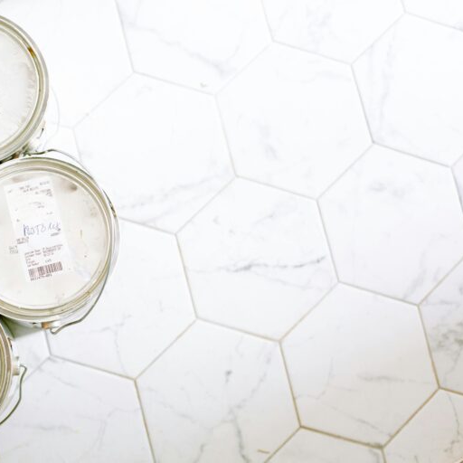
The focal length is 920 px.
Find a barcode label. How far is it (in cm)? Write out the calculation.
Pixel: (37, 228)
Edge pixels: (27, 180), (48, 277)
Size in pixels = sqrt((48 - 27)^2 + (277 - 180)^2) = 99 px
True size: about 10.2 cm
Depth = focal length * true size / size in pixels = 920 * 10.2 / 99 = 94.8 cm
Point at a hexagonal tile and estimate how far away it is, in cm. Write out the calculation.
Pixel: (359, 364)
Edge pixels: (352, 288), (364, 440)
Size in pixels = sqrt((364 - 352)^2 + (440 - 288)^2) = 152 px
True size: about 19.1 cm
Depth = focal length * true size / size in pixels = 920 * 19.1 / 152 = 115.6 cm
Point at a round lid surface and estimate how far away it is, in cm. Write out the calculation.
Pixel: (34, 237)
Edge pixels: (25, 313), (43, 161)
Size in pixels = sqrt((43 - 25)^2 + (313 - 161)^2) = 153 px
True size: about 15.7 cm
Depth = focal length * true size / size in pixels = 920 * 15.7 / 153 = 94.4 cm
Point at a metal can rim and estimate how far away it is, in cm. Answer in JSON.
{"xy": [0, 380], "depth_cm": 93.9}
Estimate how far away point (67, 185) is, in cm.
95.5
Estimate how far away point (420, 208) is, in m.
1.177
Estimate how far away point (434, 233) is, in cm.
117.6
